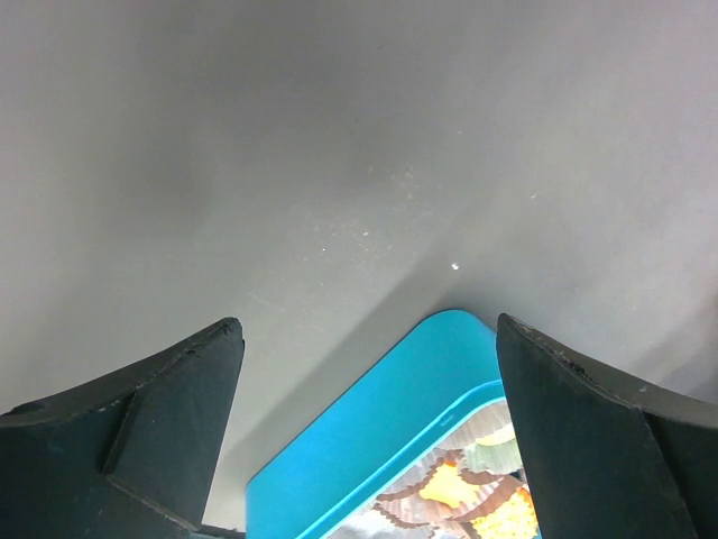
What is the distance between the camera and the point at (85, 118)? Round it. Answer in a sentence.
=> The depth is 0.14 m.
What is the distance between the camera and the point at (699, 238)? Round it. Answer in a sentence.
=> The depth is 0.24 m.
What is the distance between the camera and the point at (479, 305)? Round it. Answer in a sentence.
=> The depth is 0.23 m.
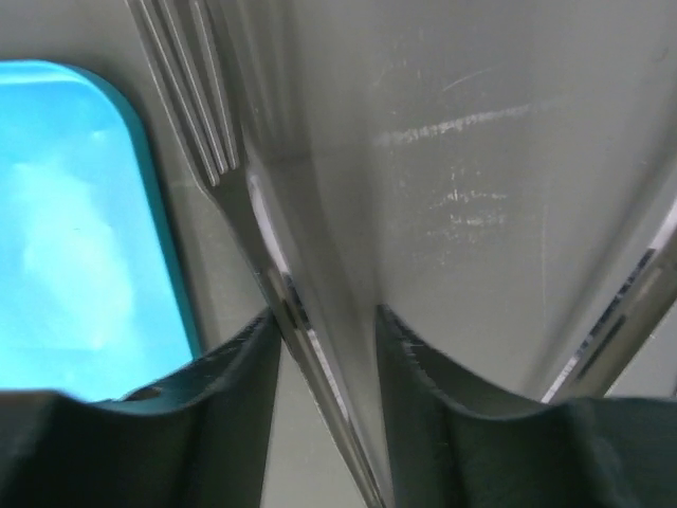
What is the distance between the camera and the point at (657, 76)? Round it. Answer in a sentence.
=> The depth is 0.12 m.
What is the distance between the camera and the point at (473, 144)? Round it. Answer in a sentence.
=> The depth is 0.13 m.
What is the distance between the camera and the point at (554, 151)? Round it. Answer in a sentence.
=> The depth is 0.13 m.
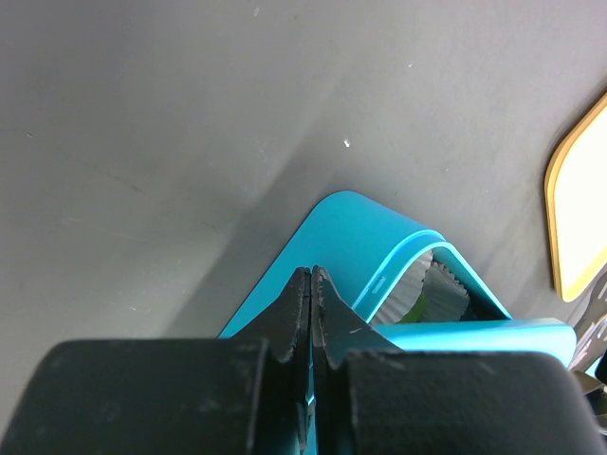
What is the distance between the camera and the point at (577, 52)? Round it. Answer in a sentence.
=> The depth is 0.25 m.
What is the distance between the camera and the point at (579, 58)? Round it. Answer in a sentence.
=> The depth is 0.25 m.
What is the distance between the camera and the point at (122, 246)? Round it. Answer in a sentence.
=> The depth is 0.13 m.
